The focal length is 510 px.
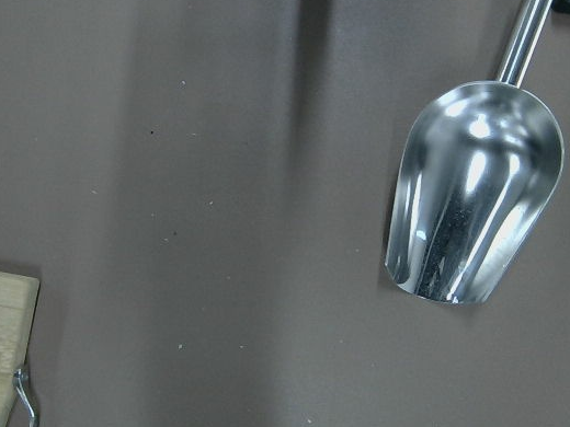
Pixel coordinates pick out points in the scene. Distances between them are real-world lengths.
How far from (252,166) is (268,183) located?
0.65 inches

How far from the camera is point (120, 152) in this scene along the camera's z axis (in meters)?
0.369

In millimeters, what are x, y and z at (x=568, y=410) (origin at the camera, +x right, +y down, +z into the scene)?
(193, 134, 352)

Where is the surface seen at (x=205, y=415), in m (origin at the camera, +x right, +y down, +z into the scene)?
(-0.056, 0.141, 0.357)

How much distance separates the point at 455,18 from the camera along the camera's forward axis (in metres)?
0.370

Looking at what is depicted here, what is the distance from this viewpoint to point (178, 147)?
0.368m

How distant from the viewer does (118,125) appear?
1.213 ft

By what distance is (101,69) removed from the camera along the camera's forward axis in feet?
1.223

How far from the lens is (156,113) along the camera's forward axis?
1.213 ft

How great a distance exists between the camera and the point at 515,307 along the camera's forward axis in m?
0.356

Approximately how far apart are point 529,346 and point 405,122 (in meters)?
0.178

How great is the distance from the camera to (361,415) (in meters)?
0.354

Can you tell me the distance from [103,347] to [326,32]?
0.279 meters

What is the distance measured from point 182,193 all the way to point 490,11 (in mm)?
261

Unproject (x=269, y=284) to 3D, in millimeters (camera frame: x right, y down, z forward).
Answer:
(-11, 50, 361)

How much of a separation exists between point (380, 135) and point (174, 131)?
0.150 m

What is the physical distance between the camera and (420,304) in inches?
14.09

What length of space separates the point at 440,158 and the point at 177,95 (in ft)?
0.628
